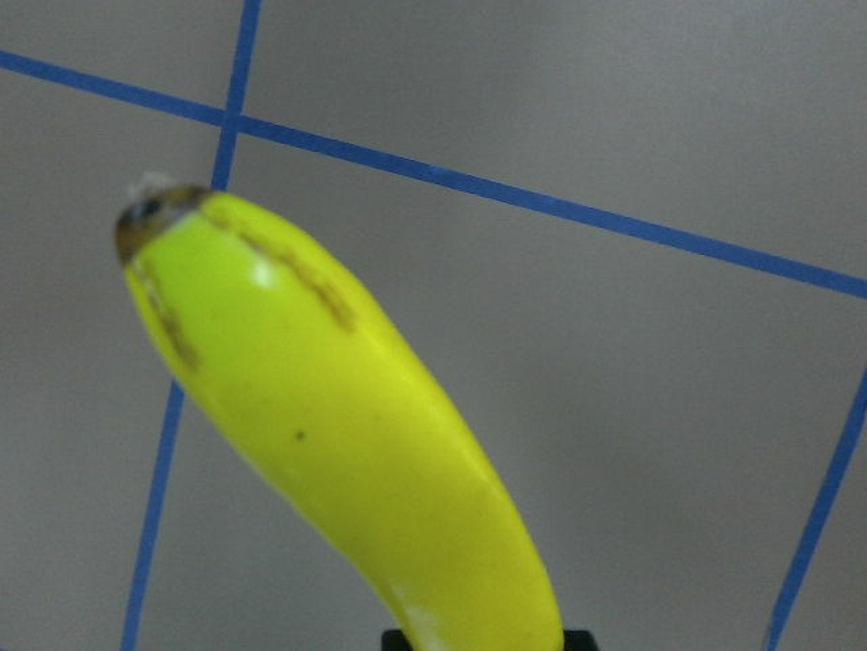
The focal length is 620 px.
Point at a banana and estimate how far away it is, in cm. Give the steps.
Position in the image: (281, 346)
Edge pixels: (275, 488), (421, 362)
Apparent size = √((421 − 275)² + (488 − 362)²) = 193 px
True size ≈ 3.5 cm
Distance from the camera = focal length × true size / apparent size = 620 × 3.5 / 193 = 11.2 cm
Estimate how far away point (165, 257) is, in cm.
10.9
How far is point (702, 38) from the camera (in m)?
0.339
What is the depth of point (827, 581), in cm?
37.5
